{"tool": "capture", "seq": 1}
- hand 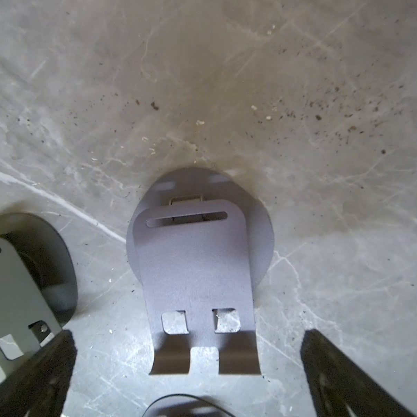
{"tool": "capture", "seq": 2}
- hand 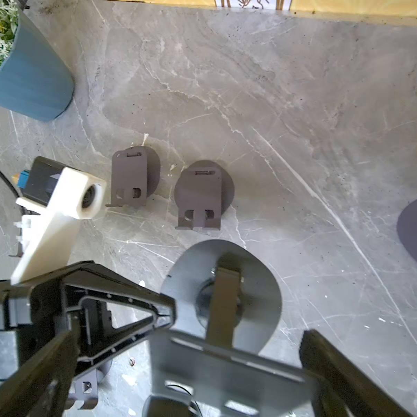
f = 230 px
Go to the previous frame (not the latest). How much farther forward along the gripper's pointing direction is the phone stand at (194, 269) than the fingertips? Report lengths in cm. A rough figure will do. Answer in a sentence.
The axial distance from the jaws to the phone stand at (194, 269) is 3 centimeters.
